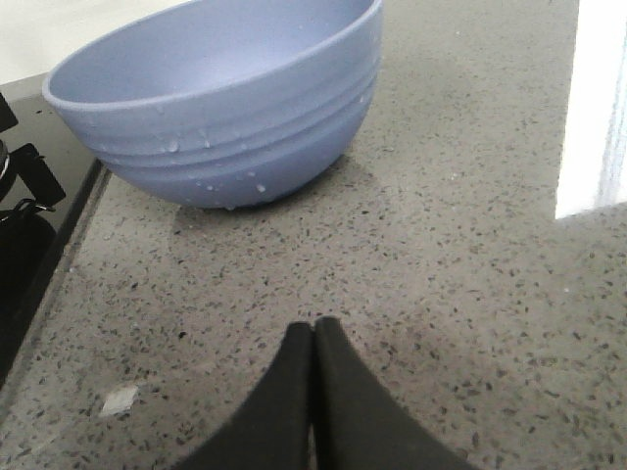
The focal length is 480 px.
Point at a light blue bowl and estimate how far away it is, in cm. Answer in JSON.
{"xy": [220, 97], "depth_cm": 15.4}
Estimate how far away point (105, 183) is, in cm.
28.4
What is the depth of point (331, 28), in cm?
25.5
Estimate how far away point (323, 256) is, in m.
0.19
